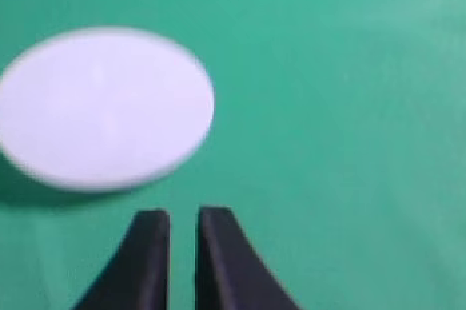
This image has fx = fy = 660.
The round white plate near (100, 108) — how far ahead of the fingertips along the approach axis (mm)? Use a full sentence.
The fingertips would draw even with the round white plate near (100, 108) after a forward move of 222 mm.
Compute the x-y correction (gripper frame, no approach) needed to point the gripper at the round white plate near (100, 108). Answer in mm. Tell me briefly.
Move 43 mm left and 65 mm down.
